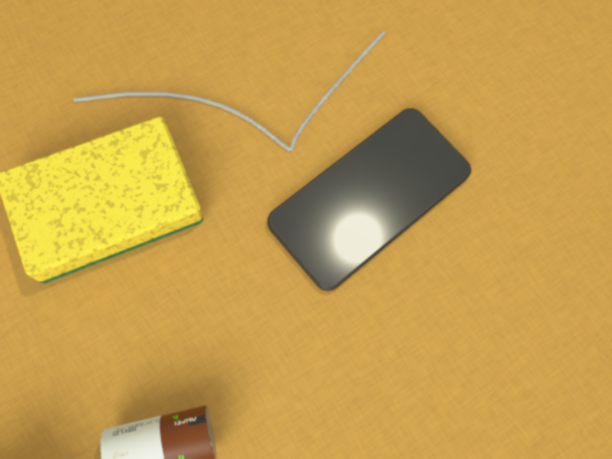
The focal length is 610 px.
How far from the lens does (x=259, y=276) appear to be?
41.5 centimetres

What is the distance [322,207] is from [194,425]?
0.164 metres

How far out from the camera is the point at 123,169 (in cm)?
40.4

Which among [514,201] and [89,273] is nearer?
[89,273]

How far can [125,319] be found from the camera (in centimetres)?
40.2

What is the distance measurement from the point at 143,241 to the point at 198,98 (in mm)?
114

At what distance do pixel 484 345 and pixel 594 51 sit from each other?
0.254m

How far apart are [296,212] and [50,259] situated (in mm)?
161

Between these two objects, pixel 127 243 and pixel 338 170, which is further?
pixel 338 170

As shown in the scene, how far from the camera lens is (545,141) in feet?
1.504

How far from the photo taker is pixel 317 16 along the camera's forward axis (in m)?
0.479

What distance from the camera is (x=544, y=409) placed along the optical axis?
0.400 metres

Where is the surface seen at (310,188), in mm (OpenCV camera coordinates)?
(3, -28, 427)

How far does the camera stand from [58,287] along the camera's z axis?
1.330 ft

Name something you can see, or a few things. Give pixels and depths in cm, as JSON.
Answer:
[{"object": "sponge", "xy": [98, 200], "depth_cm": 39.6}, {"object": "phone", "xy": [368, 198], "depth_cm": 42.8}]

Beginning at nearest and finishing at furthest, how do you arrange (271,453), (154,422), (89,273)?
(154,422)
(271,453)
(89,273)

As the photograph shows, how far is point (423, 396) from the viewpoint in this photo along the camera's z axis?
15.68 inches

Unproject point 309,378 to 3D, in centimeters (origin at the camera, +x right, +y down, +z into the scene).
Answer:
(0.2, 9.6, 39.8)
